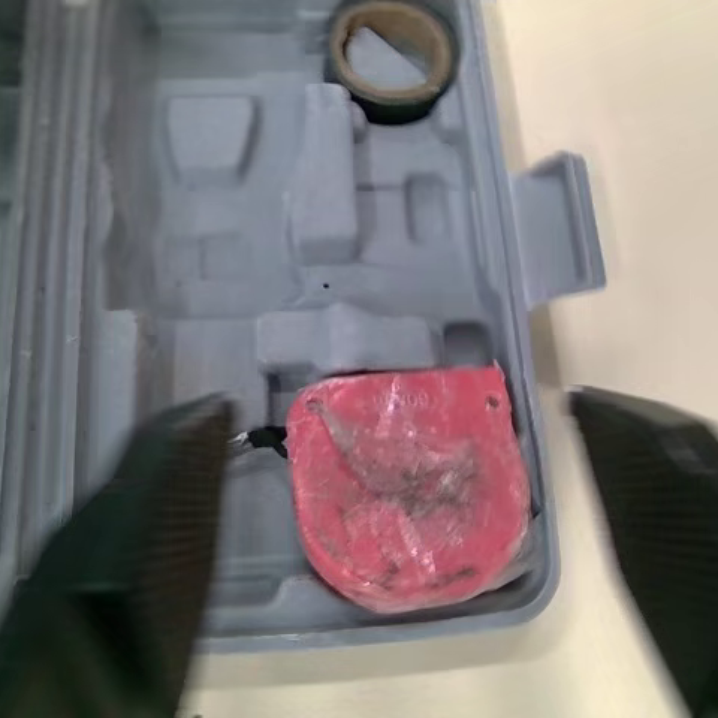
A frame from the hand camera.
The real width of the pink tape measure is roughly six centimetres.
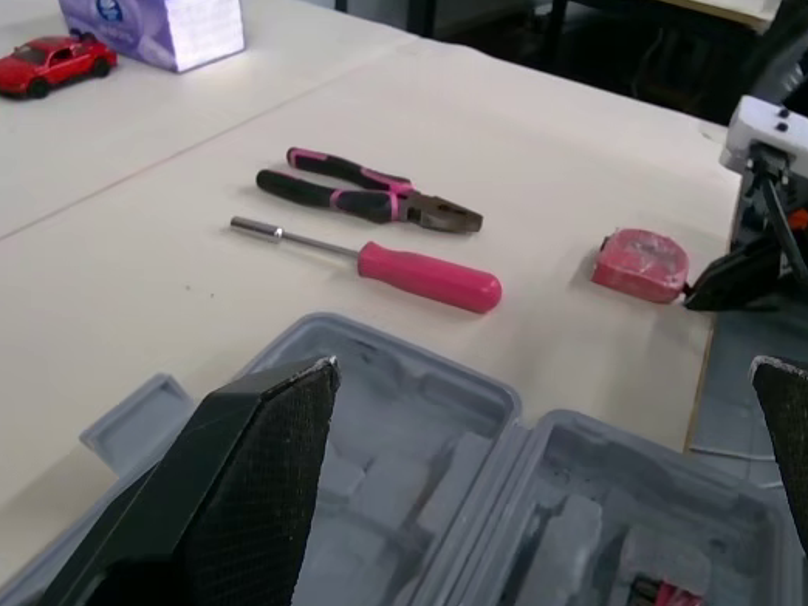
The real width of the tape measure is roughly six centimetres.
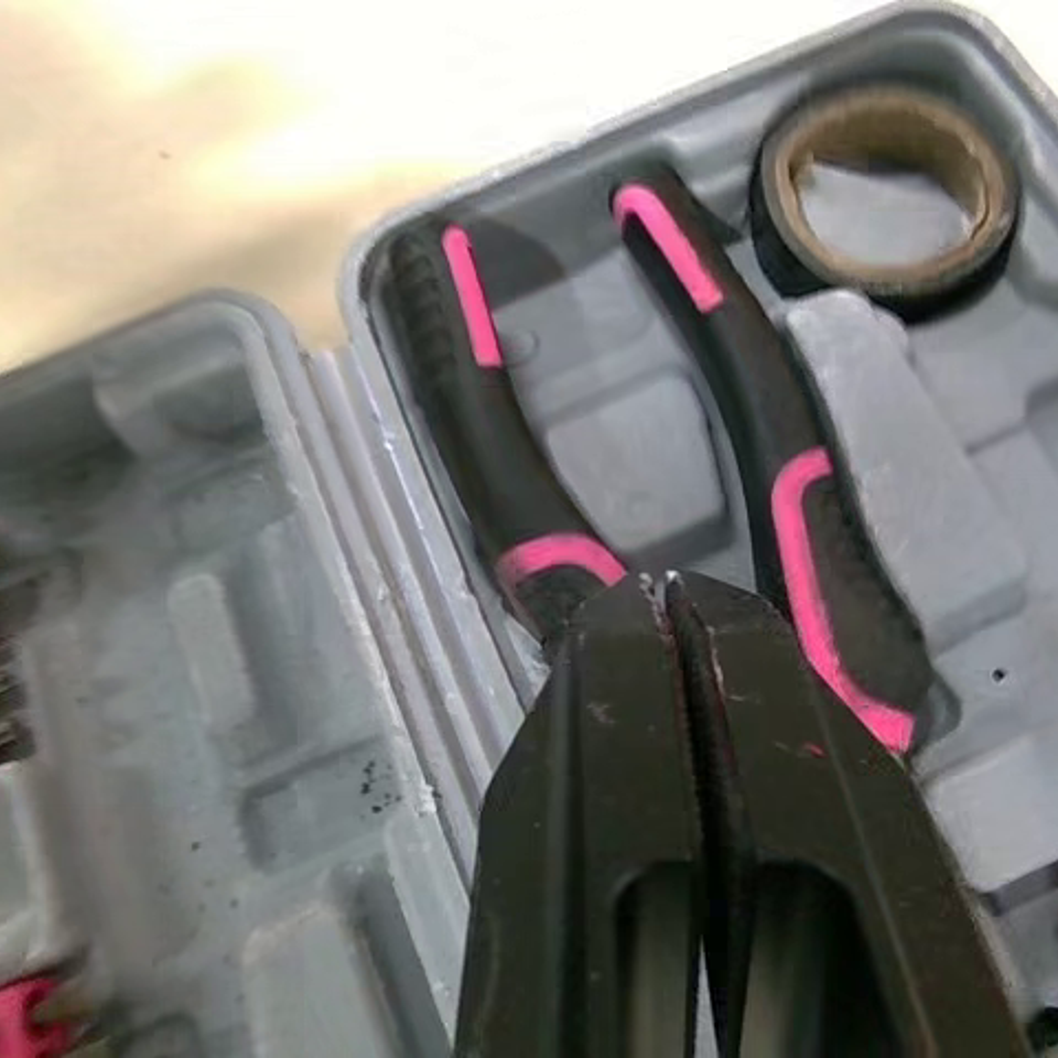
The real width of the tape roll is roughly four centimetres.
